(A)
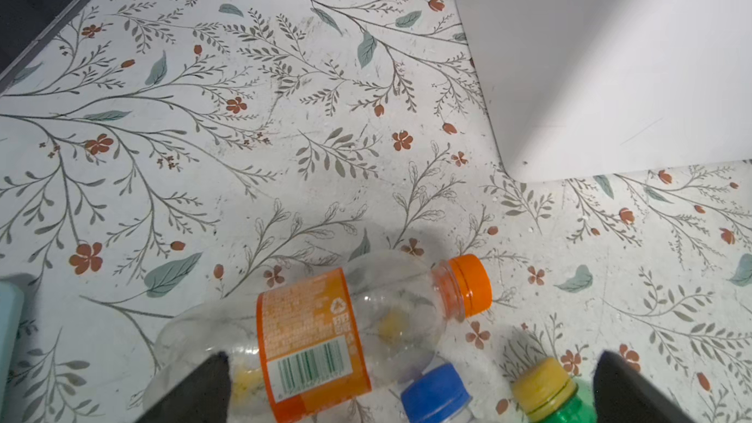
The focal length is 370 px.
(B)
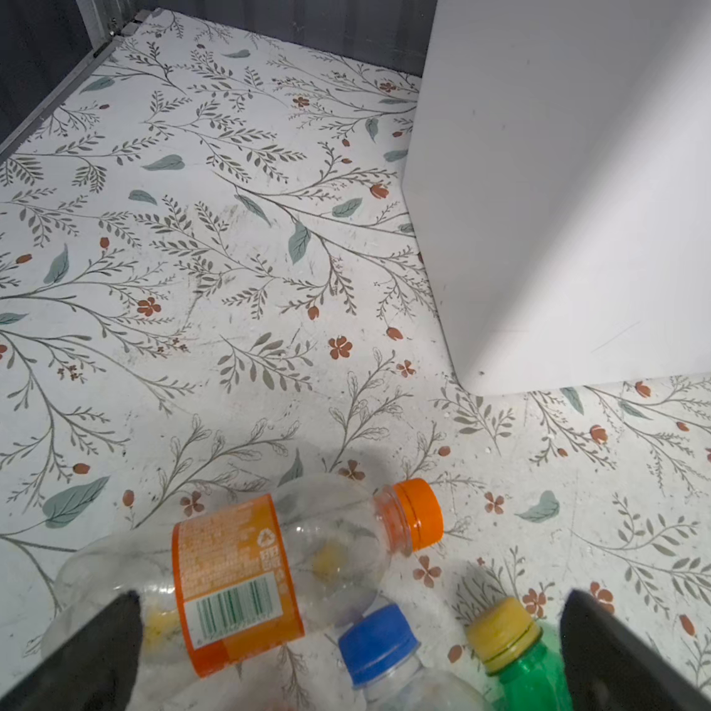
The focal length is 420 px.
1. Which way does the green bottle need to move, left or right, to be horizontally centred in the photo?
left
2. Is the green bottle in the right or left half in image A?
right
